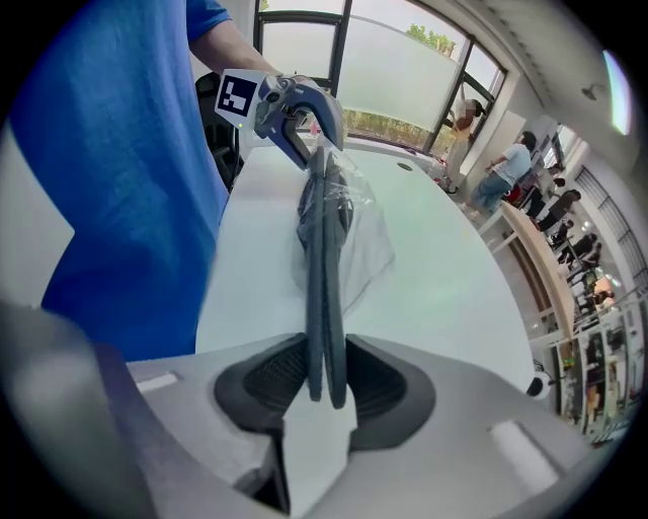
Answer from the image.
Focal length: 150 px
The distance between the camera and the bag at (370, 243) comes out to 24.7 cm.
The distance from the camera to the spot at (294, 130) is 19.9 cm.
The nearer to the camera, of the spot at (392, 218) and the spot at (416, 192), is the spot at (392, 218).
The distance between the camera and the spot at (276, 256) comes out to 21.2 cm.
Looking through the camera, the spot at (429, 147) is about 194.3 cm away.
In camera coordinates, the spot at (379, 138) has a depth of 194.5 cm.
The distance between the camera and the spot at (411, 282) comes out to 21.9 cm.
